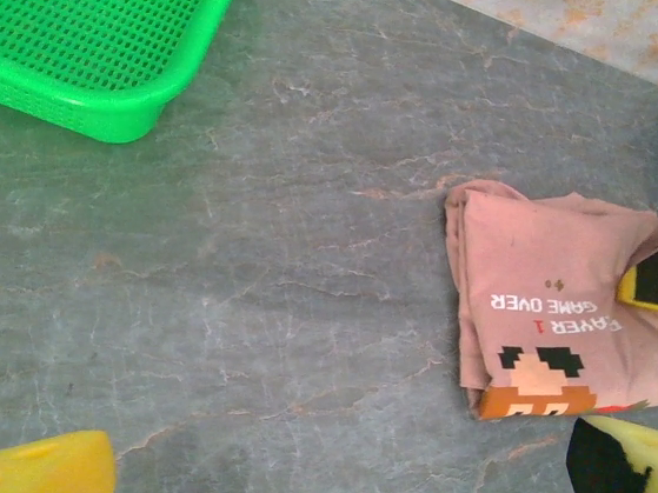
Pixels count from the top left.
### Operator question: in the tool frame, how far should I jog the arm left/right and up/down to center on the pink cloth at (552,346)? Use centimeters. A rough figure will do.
19 right, then 16 down

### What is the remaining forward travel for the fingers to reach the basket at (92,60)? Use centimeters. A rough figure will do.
35

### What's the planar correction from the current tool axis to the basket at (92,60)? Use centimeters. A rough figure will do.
21 left, then 6 up

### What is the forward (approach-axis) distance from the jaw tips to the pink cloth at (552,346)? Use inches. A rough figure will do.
11

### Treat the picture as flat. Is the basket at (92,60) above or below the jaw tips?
above

